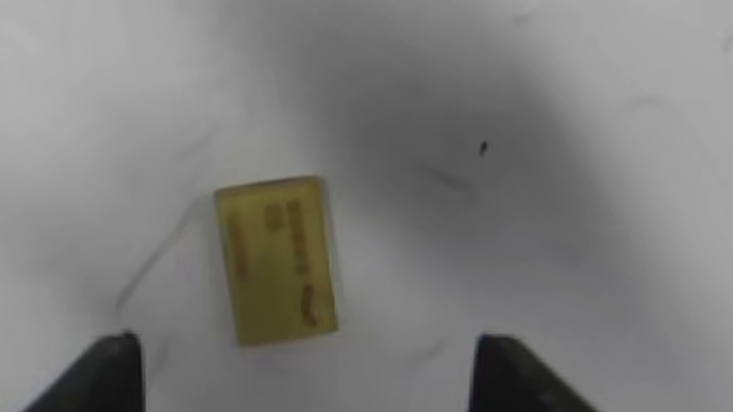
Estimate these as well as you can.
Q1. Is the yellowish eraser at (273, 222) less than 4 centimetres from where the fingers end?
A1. no

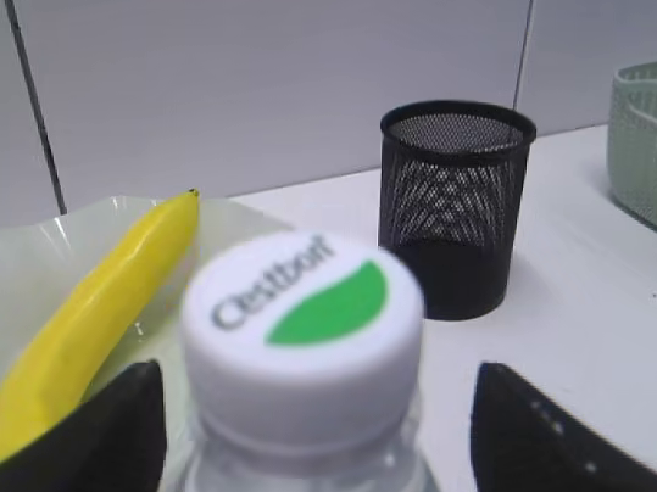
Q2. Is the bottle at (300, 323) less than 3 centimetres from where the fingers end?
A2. no

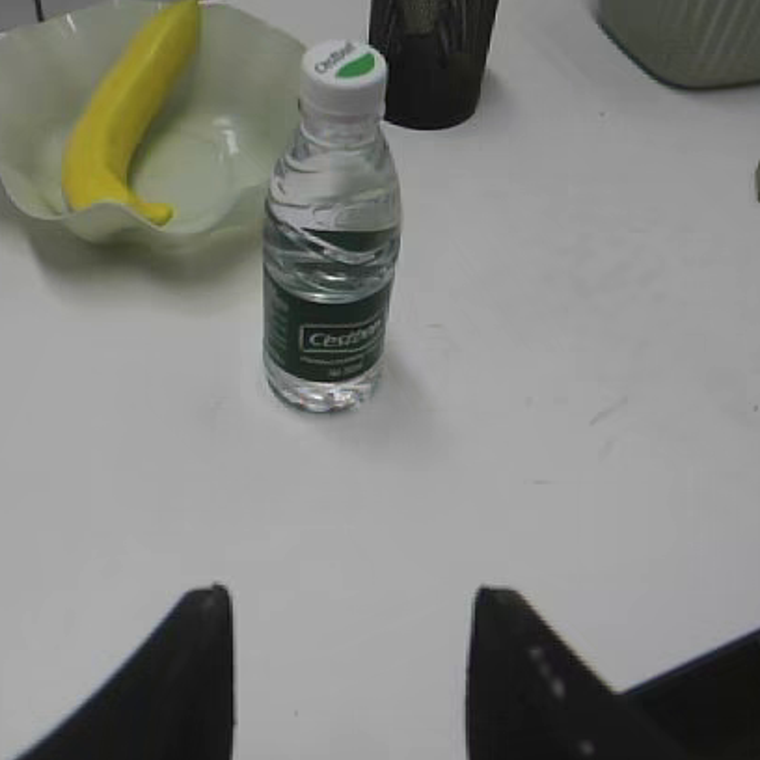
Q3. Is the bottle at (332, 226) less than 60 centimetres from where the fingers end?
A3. yes

